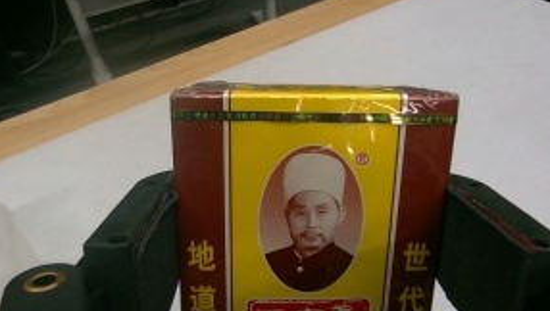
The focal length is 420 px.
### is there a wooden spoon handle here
no

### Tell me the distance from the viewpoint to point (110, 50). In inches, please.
66.0 in

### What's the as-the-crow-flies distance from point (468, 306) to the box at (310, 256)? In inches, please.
1.2 in

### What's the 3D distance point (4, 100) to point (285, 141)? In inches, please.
67.1 in

